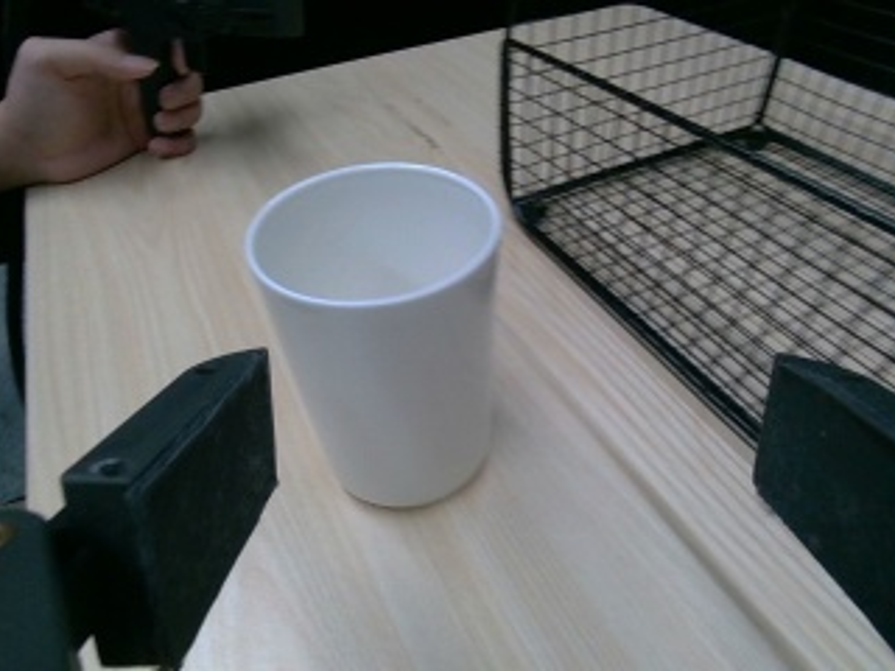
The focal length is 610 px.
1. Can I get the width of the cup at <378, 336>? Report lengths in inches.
roughly 2.5 inches
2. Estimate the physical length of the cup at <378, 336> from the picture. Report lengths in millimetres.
roughly 114 millimetres
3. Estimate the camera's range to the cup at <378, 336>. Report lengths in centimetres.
roughly 15.6 centimetres
